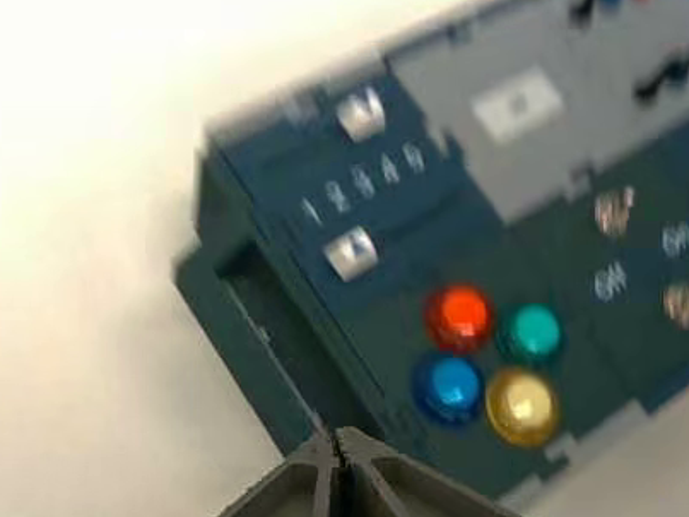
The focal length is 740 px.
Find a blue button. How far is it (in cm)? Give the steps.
Location: (450, 384)
Edge pixels: (448, 356), (448, 423)
Size in pixels = 423 - 356 = 67 px
True size ≈ 2.8 cm
Distance = focal length × true size / size in pixels = 740 × 2.8 / 67 = 30.9 cm
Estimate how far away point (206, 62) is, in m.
0.46
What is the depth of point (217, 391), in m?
0.40
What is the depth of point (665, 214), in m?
0.37
